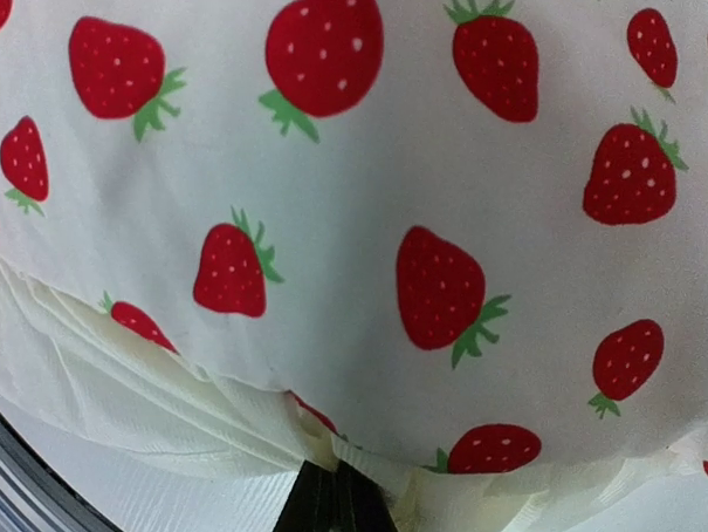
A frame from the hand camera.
Judging by eye, the spot at pixel (199,497) is 0.208 metres from the camera.
Judging by eye, the spot at pixel (357,484) is 0.076 metres from the camera.
Judging by eye, the spot at pixel (186,518) is 0.210 metres from the camera.
Judging by eye, the spot at pixel (7,404) is 0.224 metres from the camera.
